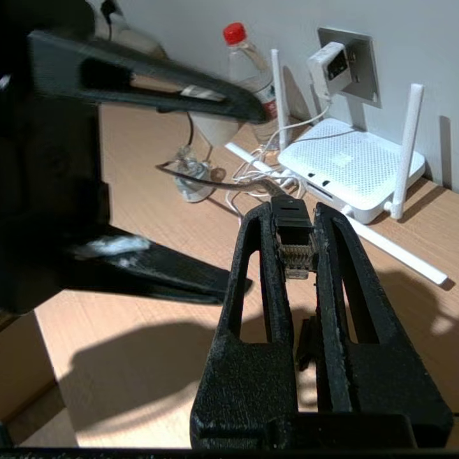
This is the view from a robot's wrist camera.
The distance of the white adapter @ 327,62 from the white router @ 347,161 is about 13.6 cm.
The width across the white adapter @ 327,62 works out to 5.1 cm.
